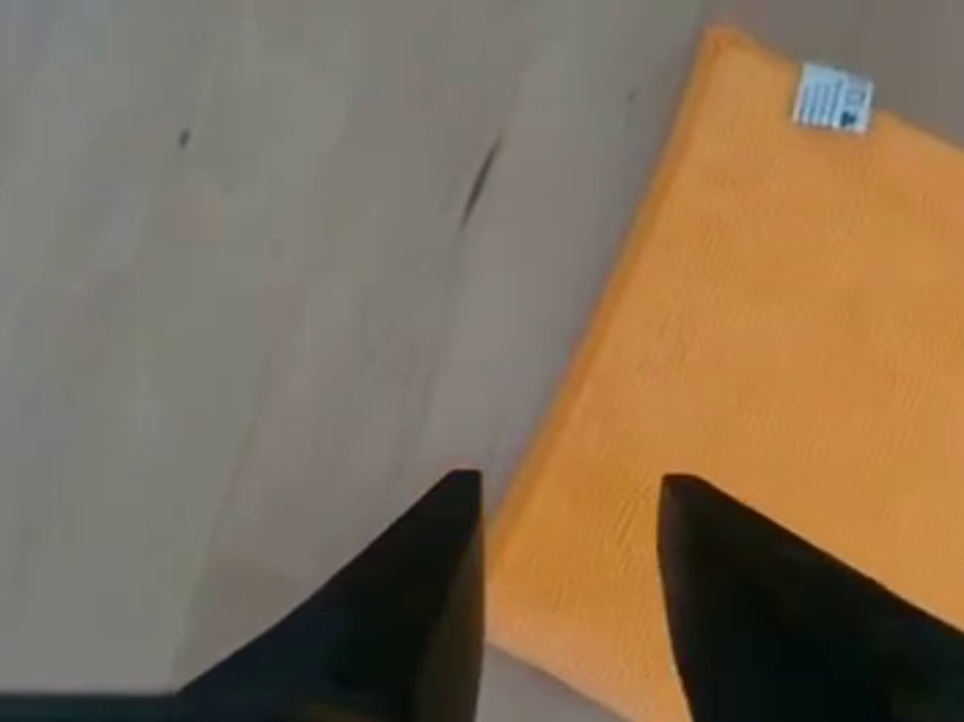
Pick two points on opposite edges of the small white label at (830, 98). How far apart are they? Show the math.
Real size ≈ 2.1 cm
Edges: (798, 93), (871, 105)
Size in pixels = √((871 - 798)² + (105 - 93)²) = 74 px
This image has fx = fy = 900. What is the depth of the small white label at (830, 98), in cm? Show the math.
Depth = focal length × real size / size in pixels = 900 × 2.1 / 74 = 25.5 cm
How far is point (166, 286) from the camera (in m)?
0.246
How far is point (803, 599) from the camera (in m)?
0.072
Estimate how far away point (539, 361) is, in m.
0.245
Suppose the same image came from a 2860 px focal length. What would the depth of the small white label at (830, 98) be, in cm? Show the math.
Depth = focal length × real size / size in pixels = 2860 × 2.1 / 74 = 81.2 cm
